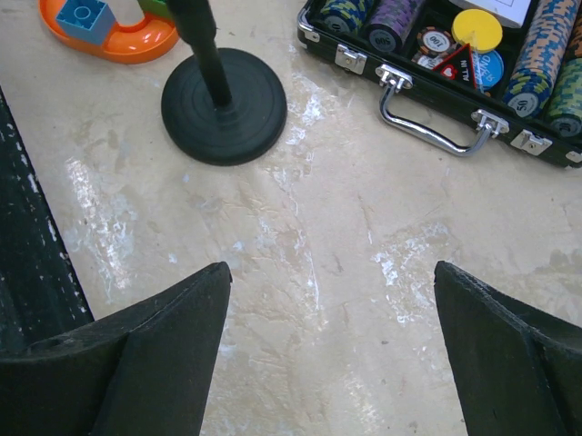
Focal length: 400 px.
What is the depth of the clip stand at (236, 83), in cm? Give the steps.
Real span ≈ 10.1 cm
Edges: (167, 80), (282, 86)
Span in pixels = sqrt((282 - 167)^2 + (86 - 80)^2) = 115 px
Distance = focal length * real span / span in pixels = 400 * 10.1 / 115 = 35.1 cm
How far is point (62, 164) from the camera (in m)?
0.332
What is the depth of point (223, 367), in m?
0.305
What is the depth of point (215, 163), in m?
0.343
